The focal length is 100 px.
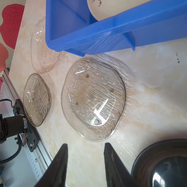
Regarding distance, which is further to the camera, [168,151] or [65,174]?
[168,151]

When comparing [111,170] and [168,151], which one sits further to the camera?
[168,151]

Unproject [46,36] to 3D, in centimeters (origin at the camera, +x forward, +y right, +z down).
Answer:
(14.7, -6.9, -7.9)

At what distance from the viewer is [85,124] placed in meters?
0.236

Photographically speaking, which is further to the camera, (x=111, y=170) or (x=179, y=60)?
(x=179, y=60)

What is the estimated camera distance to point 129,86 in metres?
0.184

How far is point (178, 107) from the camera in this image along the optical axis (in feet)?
0.500

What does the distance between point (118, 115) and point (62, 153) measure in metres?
0.137

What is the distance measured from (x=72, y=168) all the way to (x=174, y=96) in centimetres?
26.2

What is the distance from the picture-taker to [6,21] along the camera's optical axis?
0.405m

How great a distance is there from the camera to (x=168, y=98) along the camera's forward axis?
0.158 meters

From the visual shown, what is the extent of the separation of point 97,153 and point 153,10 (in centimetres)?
22.9

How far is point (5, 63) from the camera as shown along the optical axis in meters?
0.494

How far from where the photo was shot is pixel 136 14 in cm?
8.4

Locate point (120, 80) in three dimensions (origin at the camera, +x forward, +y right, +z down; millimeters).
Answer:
(192, 47, -22)

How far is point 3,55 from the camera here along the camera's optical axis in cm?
46.8

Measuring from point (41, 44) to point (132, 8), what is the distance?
31.5 cm
